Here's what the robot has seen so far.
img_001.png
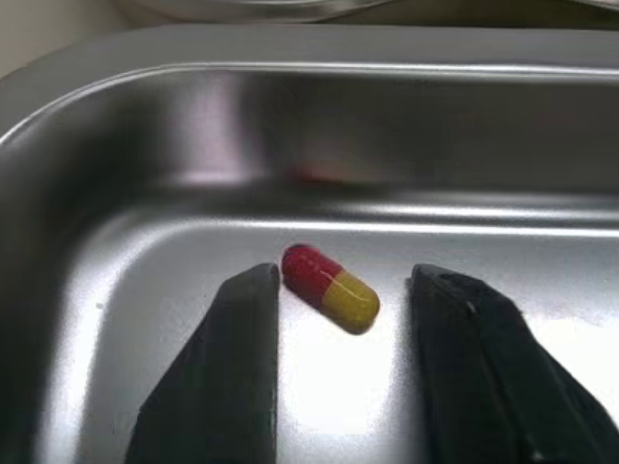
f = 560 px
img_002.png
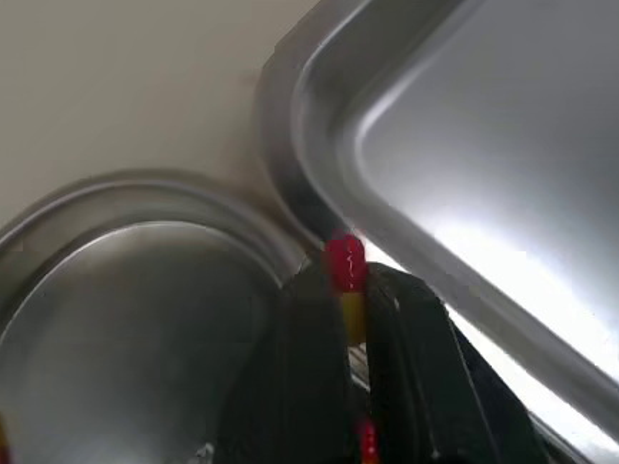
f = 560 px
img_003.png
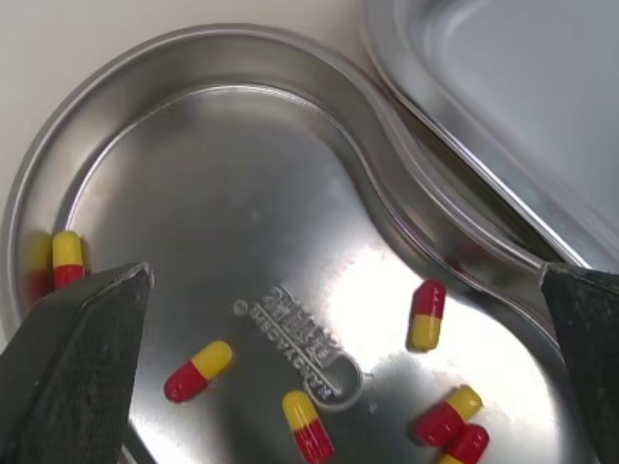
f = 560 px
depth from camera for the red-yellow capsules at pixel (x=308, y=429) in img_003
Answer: 0.146m from the camera.
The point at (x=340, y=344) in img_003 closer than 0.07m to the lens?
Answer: No.
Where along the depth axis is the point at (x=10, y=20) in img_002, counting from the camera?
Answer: It's roughly 0.213m from the lens.
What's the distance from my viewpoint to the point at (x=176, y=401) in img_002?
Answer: 0.155m, roughly.
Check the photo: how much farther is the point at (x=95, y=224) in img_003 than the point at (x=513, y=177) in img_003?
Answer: Just about 0.026m.
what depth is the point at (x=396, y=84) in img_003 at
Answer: Approximately 0.151m.
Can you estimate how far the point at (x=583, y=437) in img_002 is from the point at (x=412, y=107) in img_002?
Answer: Estimated: 0.107m.
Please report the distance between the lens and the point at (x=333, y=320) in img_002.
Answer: Around 0.074m.
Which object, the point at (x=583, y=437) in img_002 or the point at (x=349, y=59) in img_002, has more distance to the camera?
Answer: The point at (x=349, y=59) in img_002 is the more distant one.
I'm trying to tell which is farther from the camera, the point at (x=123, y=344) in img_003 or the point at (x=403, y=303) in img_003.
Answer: The more distant is the point at (x=403, y=303) in img_003.
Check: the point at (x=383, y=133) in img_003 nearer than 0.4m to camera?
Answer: Yes.
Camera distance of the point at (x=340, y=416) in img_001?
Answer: The point at (x=340, y=416) in img_001 sits about 0.093m away.
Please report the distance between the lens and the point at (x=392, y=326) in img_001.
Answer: The depth is 0.100m.
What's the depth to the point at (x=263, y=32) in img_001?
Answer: 0.100m from the camera.
